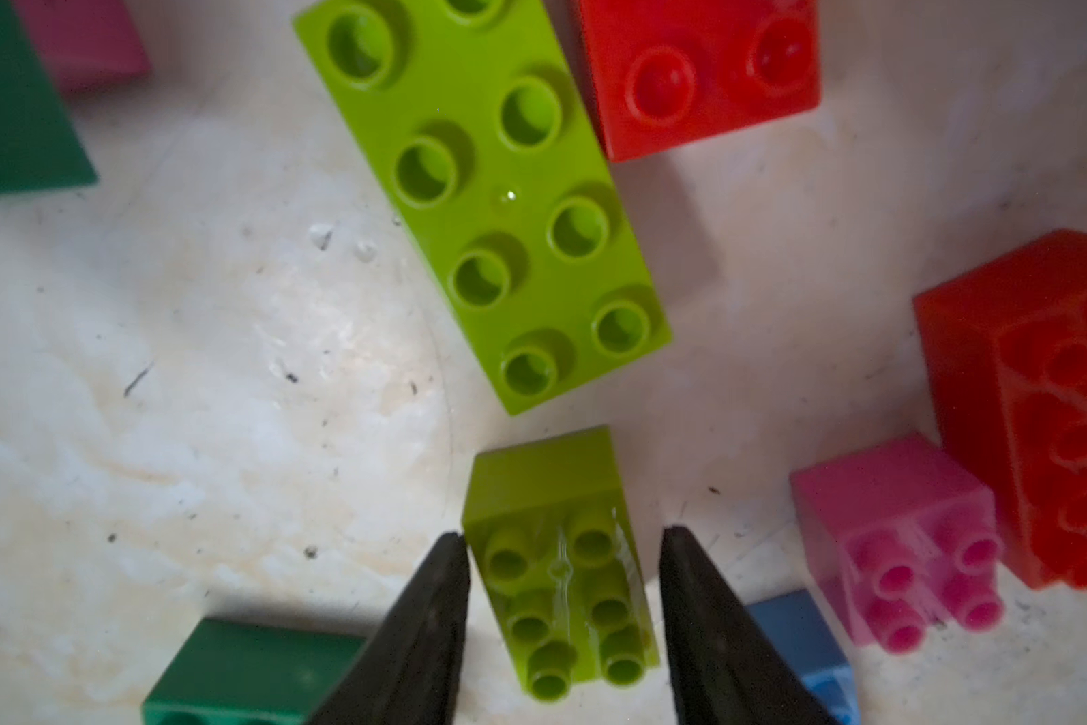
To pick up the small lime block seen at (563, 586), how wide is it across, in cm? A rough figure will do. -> 3cm
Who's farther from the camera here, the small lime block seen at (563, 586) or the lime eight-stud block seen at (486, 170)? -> the small lime block
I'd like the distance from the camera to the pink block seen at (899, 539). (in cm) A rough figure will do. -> 9cm
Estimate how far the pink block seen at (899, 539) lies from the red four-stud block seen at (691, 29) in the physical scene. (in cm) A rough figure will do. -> 10cm
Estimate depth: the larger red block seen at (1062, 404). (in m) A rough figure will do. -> 0.08m
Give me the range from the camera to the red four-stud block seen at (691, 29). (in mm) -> 62mm
